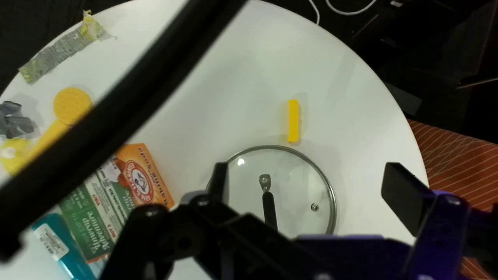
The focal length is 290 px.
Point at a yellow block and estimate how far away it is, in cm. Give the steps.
Position in the image: (293, 120)
Endpoints: (293, 99), (293, 142)
Size in pixels = 142 − 99 = 43 px
Actual size ≈ 5.4 cm
Distance from the camera = focal length × actual size ÷ size in pixels = 290 × 5.4 ÷ 43 = 36.4 cm
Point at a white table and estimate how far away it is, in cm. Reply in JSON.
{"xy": [233, 97], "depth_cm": 36.7}
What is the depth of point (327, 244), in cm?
9.3
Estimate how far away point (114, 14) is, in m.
0.36
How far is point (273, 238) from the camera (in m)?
0.09
